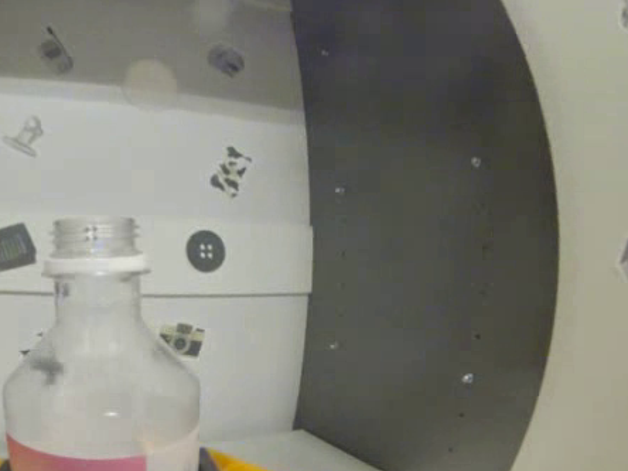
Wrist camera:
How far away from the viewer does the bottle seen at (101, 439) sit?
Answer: 9.0 cm.
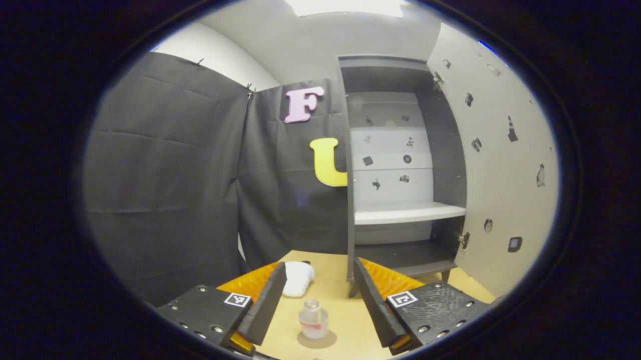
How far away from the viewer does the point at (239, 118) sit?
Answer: 114.7 cm.
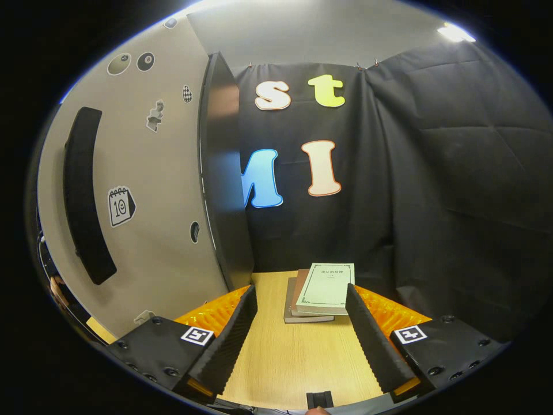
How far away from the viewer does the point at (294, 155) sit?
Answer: 82.6 cm.
